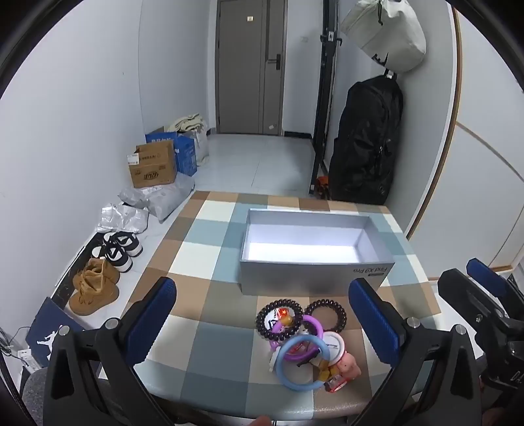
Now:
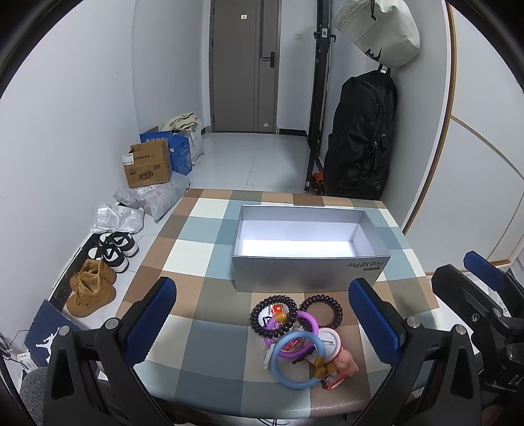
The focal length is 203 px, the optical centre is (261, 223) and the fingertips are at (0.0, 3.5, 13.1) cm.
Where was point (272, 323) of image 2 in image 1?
[277, 326]
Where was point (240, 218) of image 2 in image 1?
[247, 221]
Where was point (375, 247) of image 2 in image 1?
[380, 253]
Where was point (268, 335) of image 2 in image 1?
[274, 338]
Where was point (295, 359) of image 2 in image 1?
[299, 361]
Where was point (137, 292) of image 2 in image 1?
[140, 293]
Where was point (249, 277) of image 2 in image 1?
[255, 281]
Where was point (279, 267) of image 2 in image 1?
[286, 272]
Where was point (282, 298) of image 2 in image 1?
[288, 302]
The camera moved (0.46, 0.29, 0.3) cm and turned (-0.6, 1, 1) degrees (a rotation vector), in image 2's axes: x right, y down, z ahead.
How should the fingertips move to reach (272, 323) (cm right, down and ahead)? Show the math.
Same point in image 1: (277, 326)
Lens distortion: small
Corrected for the turn = (277, 326) rotated by (0.6, -1, -1) degrees = (275, 323)
Disparity in x = 275 - 272 = 3 px, too small to triangulate
Depth by eye ≈ 18.9 cm
Right of the camera ≈ 1.1 cm
Down from the camera ≈ 10.2 cm
Offset = (right, down, depth) - fingertips = (1.1, 10.2, 18.9) - (0.0, 3.5, 13.1) = (1.1, 6.7, 5.8) cm
Would closing now pinch that exact spot? no
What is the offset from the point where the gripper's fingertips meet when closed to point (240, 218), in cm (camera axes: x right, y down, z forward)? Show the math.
Same point in image 1: (247, 221)
Lens distortion: small
Corrected for the turn = (247, 221) rotated by (0.6, -1, -1) degrees = (243, 219)
Disparity in x = 243 - 240 = 3 px, too small to triangulate
Depth by eye ≈ 25.9 cm
Right of the camera = (x - centre x) × depth / focal length = (240 - 261) × 25.9 / 203 = -2.7 cm
Down from the camera = (y - centre y) × depth / focal length = (218 - 223) × 25.9 / 203 = -0.6 cm
Offset = (right, down, depth) - fingertips = (-2.7, -0.6, 25.9) - (0.0, 3.5, 13.1) = (-2.7, -4.1, 12.8) cm
Would closing now pinch that exact spot? no
